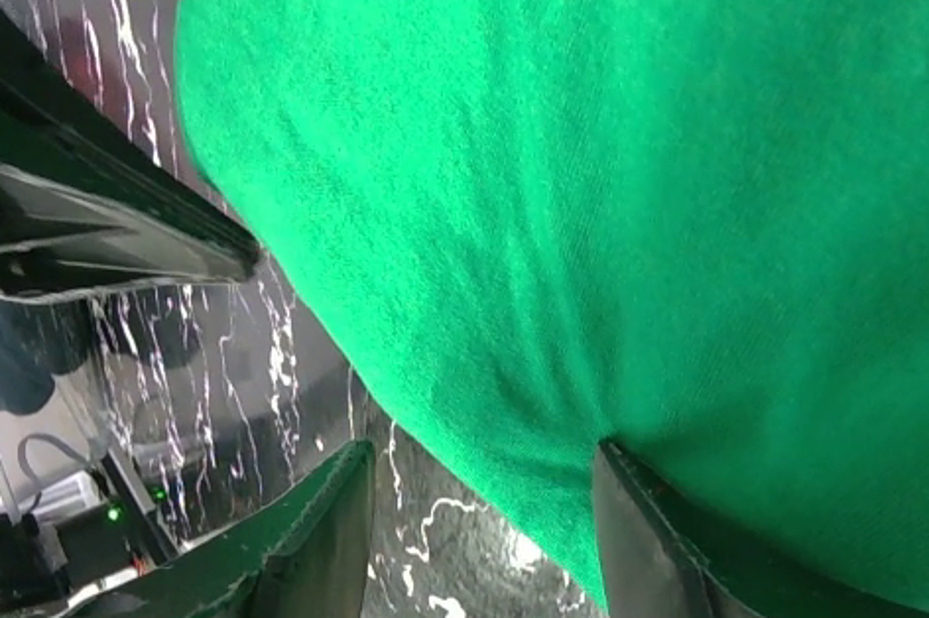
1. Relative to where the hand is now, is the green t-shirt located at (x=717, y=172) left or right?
right
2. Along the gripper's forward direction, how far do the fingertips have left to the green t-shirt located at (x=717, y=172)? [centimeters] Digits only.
1.1
